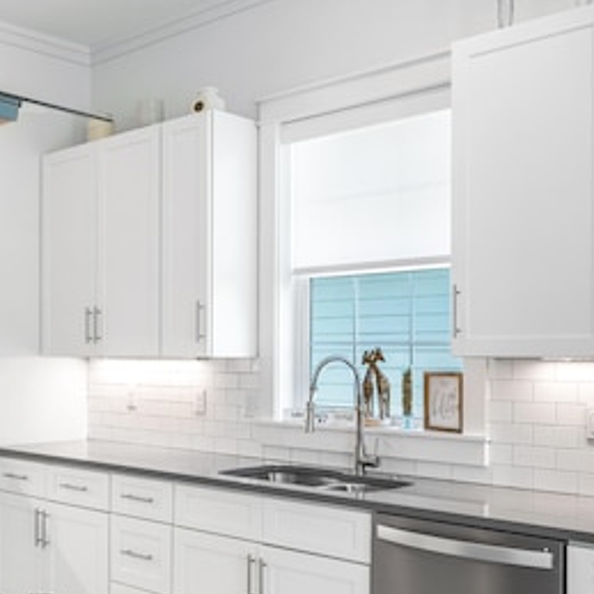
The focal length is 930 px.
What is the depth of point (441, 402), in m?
3.443
